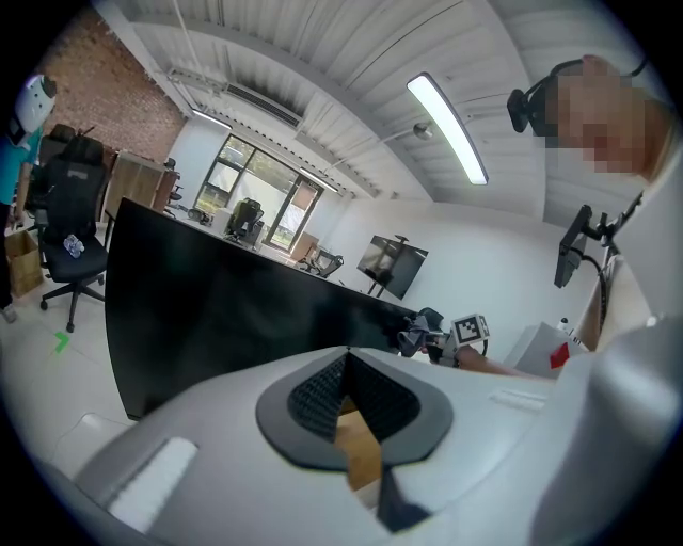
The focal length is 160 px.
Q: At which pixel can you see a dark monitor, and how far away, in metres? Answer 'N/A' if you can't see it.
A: 235,315, 0.18 metres
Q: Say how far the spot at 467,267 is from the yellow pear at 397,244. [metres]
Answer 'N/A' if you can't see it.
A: N/A
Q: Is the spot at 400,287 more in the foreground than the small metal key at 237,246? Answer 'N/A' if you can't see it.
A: N/A
